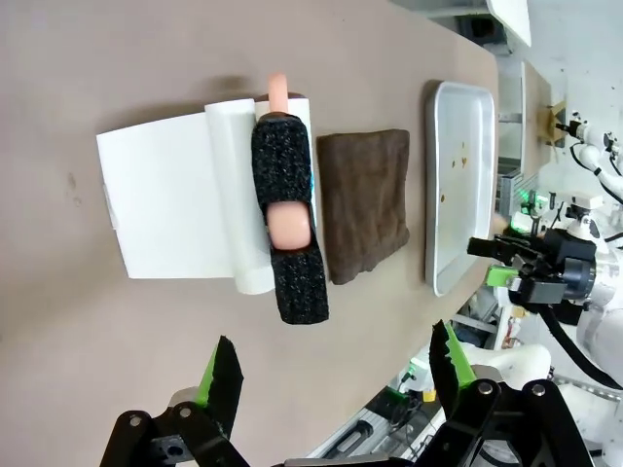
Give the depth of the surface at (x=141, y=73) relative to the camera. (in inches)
7.8 in from the camera.

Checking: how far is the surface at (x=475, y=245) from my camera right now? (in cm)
About 43.0 cm.

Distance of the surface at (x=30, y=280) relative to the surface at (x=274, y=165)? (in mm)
Estimated: 185 mm.

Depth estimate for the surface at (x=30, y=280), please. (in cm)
That's 17.3 cm.

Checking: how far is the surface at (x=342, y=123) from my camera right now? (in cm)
Estimated at 35.6 cm.

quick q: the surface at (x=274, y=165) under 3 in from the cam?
No.

